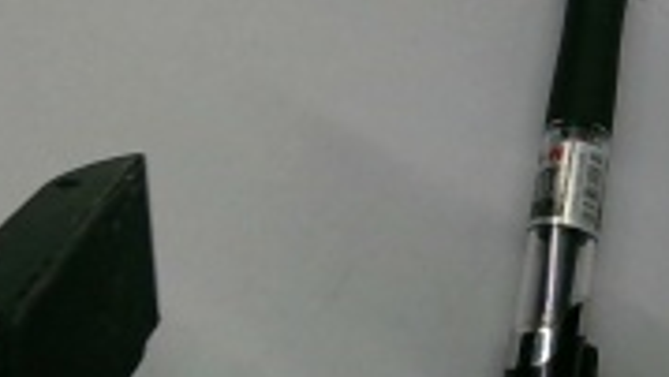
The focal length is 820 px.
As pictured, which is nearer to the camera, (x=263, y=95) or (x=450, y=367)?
(x=450, y=367)

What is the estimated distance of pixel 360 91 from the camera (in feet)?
0.508

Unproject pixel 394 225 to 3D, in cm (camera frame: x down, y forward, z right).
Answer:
(0.6, 14.4, 1.1)

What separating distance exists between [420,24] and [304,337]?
0.065 metres

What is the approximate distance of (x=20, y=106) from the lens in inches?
6.35

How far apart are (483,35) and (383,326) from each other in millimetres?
60

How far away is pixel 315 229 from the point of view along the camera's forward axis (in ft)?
0.477

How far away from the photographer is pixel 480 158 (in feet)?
0.483

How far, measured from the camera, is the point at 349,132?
15.2 centimetres

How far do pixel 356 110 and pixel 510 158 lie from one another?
0.030 meters

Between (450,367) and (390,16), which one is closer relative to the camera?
(450,367)

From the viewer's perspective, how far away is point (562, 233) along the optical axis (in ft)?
0.445

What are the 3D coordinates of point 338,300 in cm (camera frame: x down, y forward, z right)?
(1.9, 14.0, 0.1)

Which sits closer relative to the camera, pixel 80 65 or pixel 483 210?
pixel 483 210

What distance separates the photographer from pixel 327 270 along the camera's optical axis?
0.467ft

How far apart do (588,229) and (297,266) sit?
5.0 centimetres

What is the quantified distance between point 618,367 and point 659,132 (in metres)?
0.044

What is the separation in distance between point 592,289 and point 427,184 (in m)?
0.034

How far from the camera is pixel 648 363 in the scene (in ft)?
0.428

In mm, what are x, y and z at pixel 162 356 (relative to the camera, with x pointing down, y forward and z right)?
(28, 140, -29)

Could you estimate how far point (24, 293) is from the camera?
0.069m
